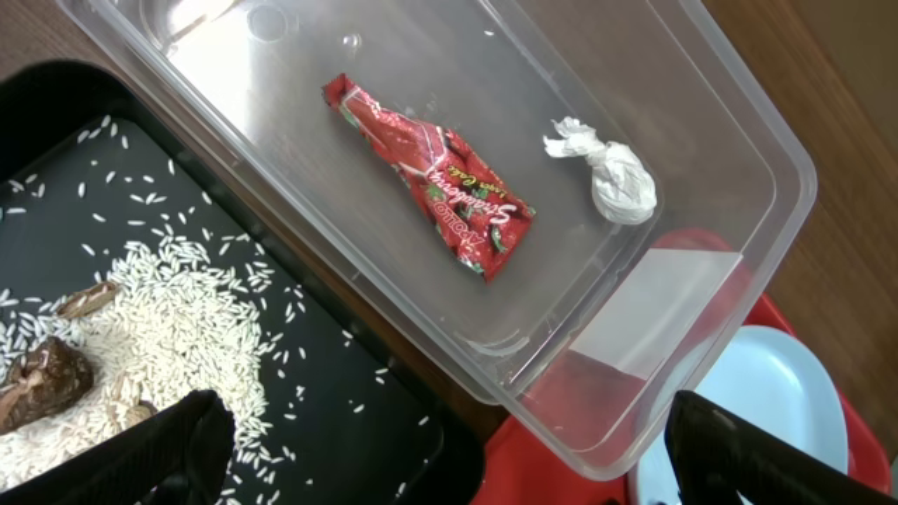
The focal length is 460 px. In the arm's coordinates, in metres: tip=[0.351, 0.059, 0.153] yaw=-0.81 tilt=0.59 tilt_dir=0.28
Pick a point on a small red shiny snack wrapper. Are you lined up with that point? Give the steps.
Small red shiny snack wrapper: at (481, 216)
Going straight down, the gripper lands at: (360, 333)
Offset right in the image ≈ 0.066 m
Offset up in the image ≈ 0.066 m
Image right, in the arm's axes = (cos(yaw), sin(yaw)) = (cos(-0.81), sin(-0.81)) = (0.689, -0.724)
Image up, in the arm's axes = (-sin(yaw), cos(yaw)) = (0.724, 0.689)
Move = offset right · image right + offset up · image up = 0.066 · (0.689, -0.724) + 0.066 · (0.724, 0.689) = (0.093, -0.002) m
Goal = tip + move = (0.351, 0.059) + (0.093, -0.002) = (0.444, 0.057) m
Distance to move = √(0.093² + (-0.002)²) = 0.093 m
Lined up (within 0.02 m)? 0.093 ≥ 0.02, so no
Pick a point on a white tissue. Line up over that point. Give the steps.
White tissue: at (625, 198)
Going straight down, the gripper lands at: (360, 333)
Offset right in the image ≈ 0.149 m
Offset up in the image ≈ 0.079 m
Image right, in the arm's axes = (cos(yaw), sin(yaw)) = (cos(-0.81), sin(-0.81)) = (0.689, -0.724)
Image up, in the arm's axes = (-sin(yaw), cos(yaw)) = (0.724, 0.689)
Move = offset right · image right + offset up · image up = 0.149 · (0.689, -0.724) + 0.079 · (0.724, 0.689) = (0.160, -0.053) m
Goal = tip + move = (0.351, 0.059) + (0.160, -0.053) = (0.511, 0.006) m
Distance to move = √(0.160² + (-0.053)²) = 0.169 m
Lined up before moving (within 0.02 m)? 0.169 ≥ 0.02, so no
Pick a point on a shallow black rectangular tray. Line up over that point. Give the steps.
Shallow black rectangular tray: at (379, 453)
Going straight down, the gripper lands at: (360, 333)
Offset right in the image ≈ 0.012 m
Offset up in the image ≈ -0.066 m
Image right, in the arm's axes = (cos(yaw), sin(yaw)) = (cos(-0.81), sin(-0.81)) = (0.689, -0.724)
Image up, in the arm's axes = (-sin(yaw), cos(yaw)) = (0.724, 0.689)
Move = offset right · image right + offset up · image up = 0.012 · (0.689, -0.724) + (-0.066) · (0.724, 0.689) = (-0.040, -0.054) m
Goal = tip + move = (0.351, 0.059) + (-0.040, -0.054) = (0.311, 0.005) m
Distance to move = √((-0.040)² + (-0.054)²) = 0.067 m
Lined up before moving (within 0.02 m)? 0.067 ≥ 0.02, so no
